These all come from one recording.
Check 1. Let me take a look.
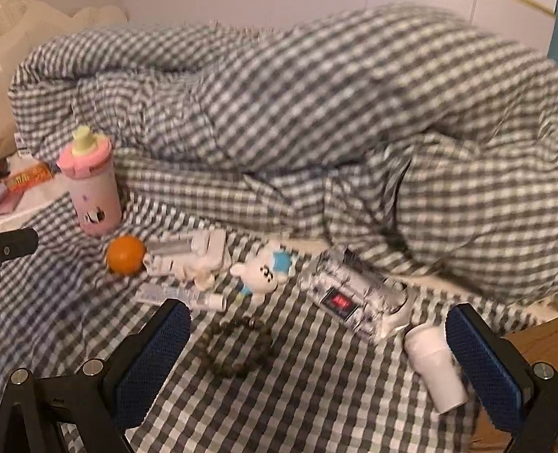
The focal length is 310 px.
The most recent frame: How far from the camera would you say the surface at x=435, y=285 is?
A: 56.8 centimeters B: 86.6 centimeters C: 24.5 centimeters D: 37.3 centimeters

D: 37.3 centimeters

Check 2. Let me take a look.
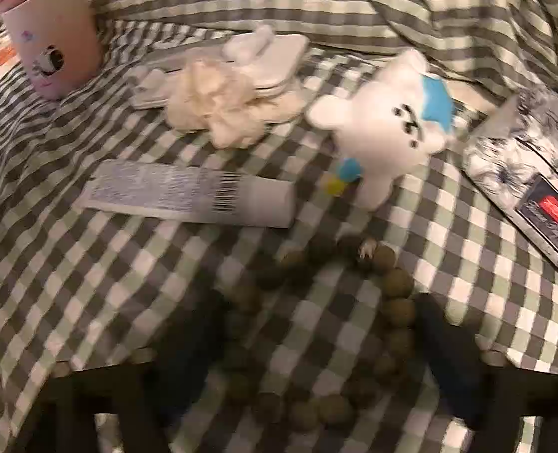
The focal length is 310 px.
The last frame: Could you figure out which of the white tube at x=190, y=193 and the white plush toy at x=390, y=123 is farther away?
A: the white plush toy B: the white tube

B: the white tube

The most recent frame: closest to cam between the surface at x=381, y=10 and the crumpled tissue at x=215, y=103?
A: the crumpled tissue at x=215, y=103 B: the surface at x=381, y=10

A: the crumpled tissue at x=215, y=103

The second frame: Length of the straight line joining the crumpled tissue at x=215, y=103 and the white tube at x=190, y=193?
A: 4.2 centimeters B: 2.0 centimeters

A: 4.2 centimeters

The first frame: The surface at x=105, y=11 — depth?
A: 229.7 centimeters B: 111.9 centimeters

B: 111.9 centimeters

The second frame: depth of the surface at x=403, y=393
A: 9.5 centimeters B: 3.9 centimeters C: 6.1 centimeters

A: 9.5 centimeters

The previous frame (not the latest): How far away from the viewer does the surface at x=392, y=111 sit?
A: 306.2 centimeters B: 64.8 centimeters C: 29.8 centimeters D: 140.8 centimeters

C: 29.8 centimeters

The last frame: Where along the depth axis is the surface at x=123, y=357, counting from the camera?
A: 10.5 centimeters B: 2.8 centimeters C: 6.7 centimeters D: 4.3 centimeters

A: 10.5 centimeters

